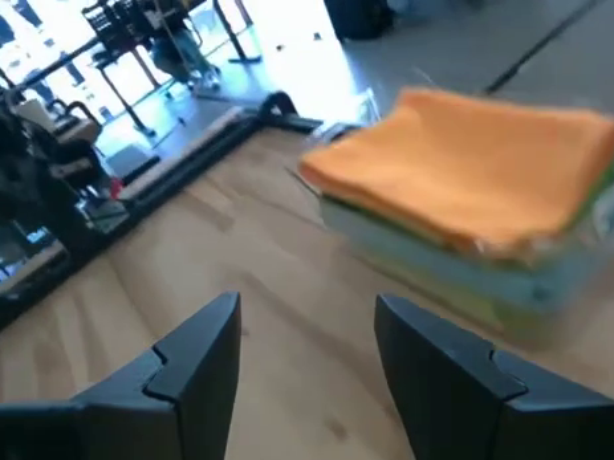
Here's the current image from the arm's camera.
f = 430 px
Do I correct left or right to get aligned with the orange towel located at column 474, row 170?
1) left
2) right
2
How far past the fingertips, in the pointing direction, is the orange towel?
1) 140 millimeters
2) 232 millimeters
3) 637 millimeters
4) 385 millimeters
2
